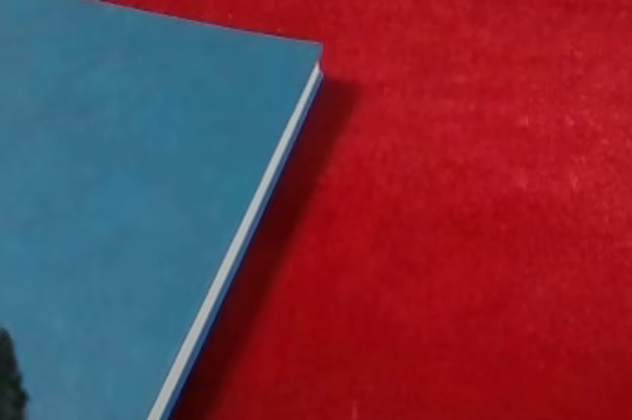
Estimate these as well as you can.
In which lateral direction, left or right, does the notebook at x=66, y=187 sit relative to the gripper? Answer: left
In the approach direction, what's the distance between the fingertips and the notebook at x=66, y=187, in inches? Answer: 11.2 inches
